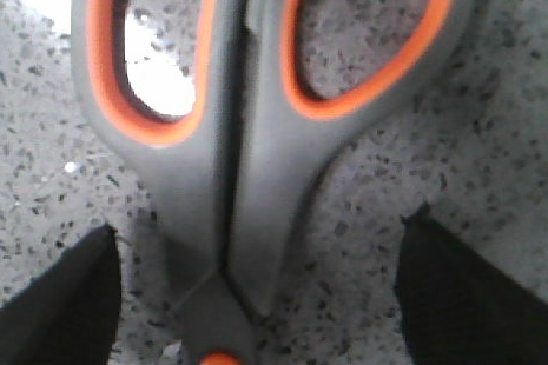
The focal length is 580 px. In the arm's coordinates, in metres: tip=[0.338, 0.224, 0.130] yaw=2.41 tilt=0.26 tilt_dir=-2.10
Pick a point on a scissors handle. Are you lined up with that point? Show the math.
Scissors handle: at (295, 131)
Where the gripper would land: (268, 254)
Gap right in the picture ~ 0.006 m
Gap up in the picture ~ 0.027 m
Picture right, in the arm's axes = (cos(yaw), sin(yaw)) = (cos(2.41), sin(2.41)) = (-0.744, 0.668)
Picture up, in the arm's axes = (-sin(yaw), cos(yaw)) = (-0.668, -0.744)
Move = gap right * picture right + gap up * picture up = 0.006 * (-0.744, 0.668) + 0.027 * (-0.668, -0.744) = (-0.022, -0.016) m
New position = tip + move = (0.338, 0.224) + (-0.022, -0.016) = (0.316, 0.208) m
Distance to move = sqrt((-0.022)**2 + (-0.016)**2) = 0.027 m
Lined up (within 0.02 m)? 0.027 >= 0.02, so no
